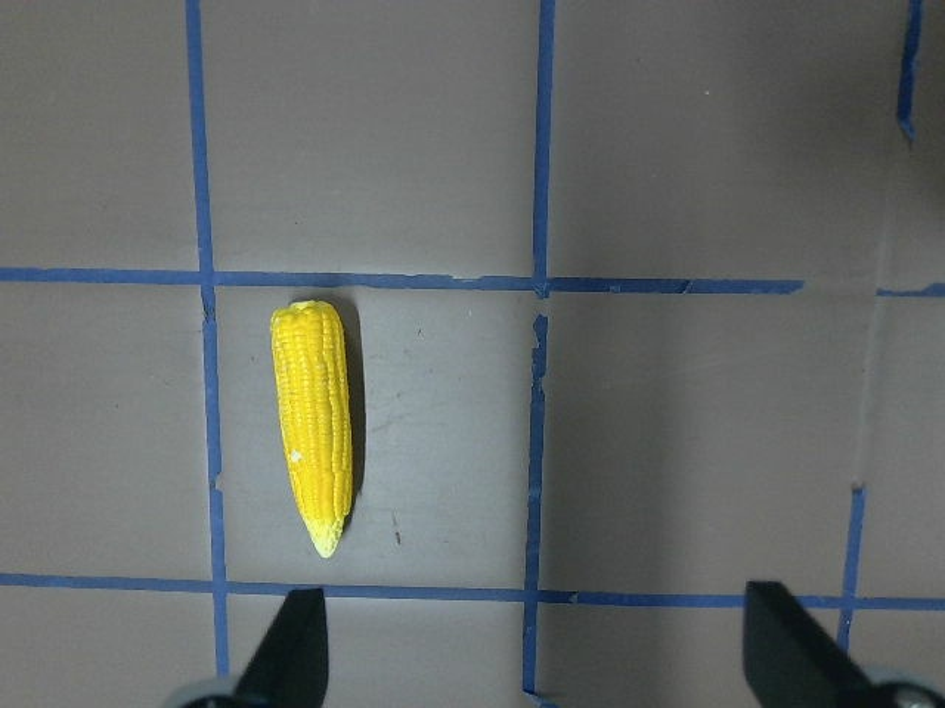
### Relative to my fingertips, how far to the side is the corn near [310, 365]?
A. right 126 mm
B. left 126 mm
B

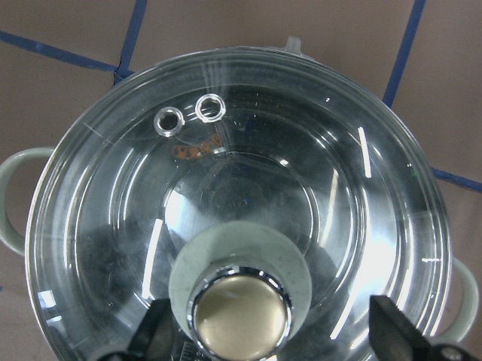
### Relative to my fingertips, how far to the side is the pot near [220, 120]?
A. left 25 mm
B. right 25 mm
A

